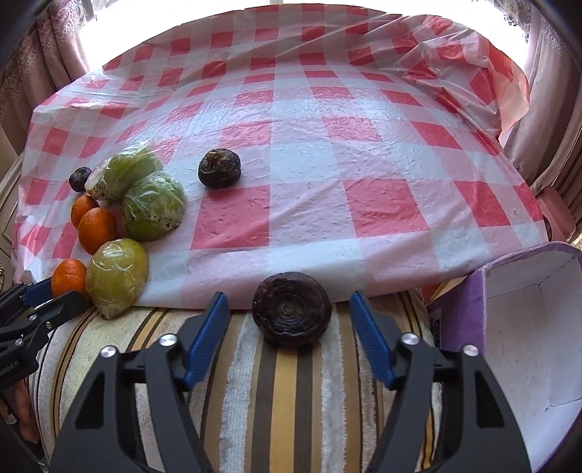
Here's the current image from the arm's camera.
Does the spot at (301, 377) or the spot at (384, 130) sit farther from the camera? the spot at (384, 130)
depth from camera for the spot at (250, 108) 25.6 cm
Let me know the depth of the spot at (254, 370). 9.6 cm
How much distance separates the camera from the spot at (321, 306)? 10.9 cm
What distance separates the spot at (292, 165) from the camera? 18.3 cm
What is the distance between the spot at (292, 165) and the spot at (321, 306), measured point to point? 12.2 cm
